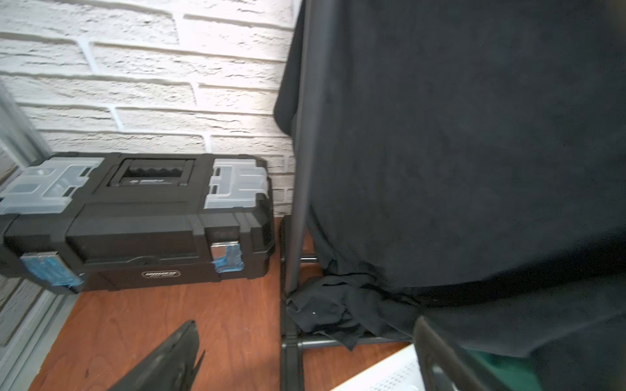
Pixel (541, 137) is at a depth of 15.3 centimetres.
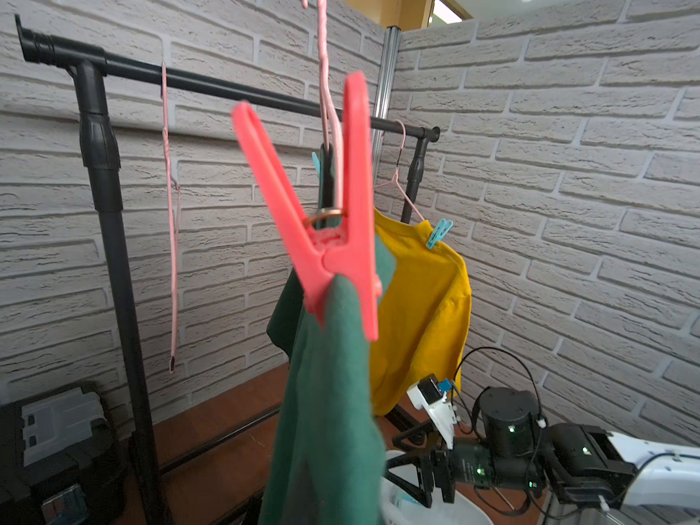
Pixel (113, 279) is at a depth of 33.6 centimetres.
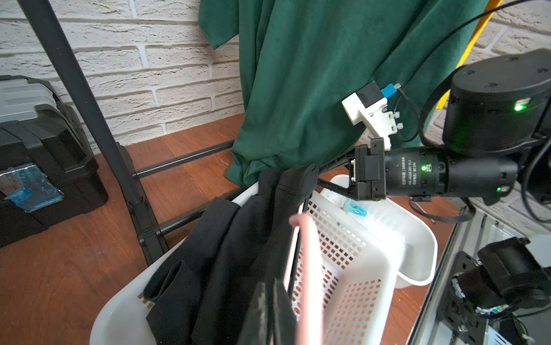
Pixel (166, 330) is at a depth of 23.5 centimetres.
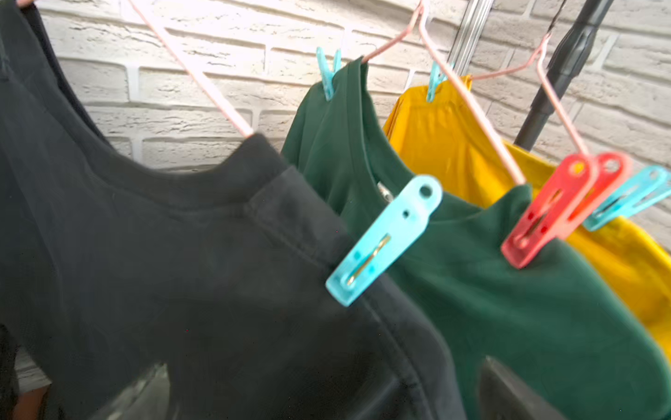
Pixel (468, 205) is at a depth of 19.3 centimetres.
